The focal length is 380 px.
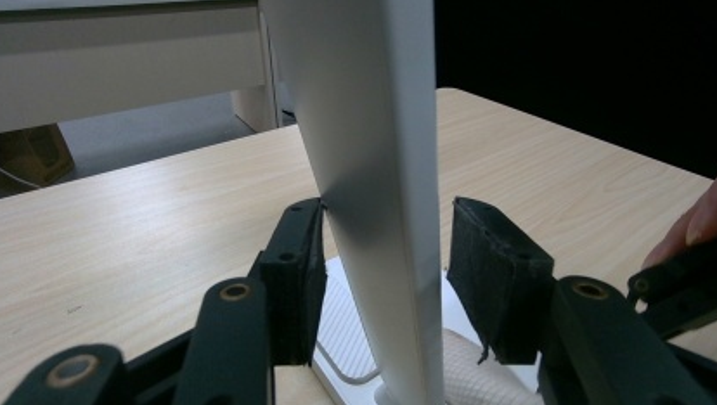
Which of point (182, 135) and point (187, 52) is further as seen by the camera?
point (182, 135)

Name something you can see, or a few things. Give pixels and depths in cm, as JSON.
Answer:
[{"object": "stem", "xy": [373, 123], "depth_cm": 7.0}]

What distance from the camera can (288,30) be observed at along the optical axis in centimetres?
8.2

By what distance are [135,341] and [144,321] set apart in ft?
0.06

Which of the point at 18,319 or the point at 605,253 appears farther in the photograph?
the point at 605,253

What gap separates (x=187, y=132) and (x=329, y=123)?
2227mm

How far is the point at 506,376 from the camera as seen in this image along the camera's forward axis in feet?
0.70

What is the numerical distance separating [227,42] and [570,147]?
1.43m

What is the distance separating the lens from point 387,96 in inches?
2.45

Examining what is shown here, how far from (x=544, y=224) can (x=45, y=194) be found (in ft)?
1.66

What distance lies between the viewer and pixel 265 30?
1564 mm

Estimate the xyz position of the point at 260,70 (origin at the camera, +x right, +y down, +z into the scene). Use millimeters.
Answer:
(-435, -589, 1665)

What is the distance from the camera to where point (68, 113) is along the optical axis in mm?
1342

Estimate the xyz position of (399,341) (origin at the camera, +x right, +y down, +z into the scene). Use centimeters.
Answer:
(1.3, 4.5, 12.0)

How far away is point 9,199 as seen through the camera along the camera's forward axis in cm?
37.8

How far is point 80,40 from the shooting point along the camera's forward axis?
1245 mm

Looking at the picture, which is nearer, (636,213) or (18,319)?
(18,319)

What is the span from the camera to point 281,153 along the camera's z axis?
472 millimetres
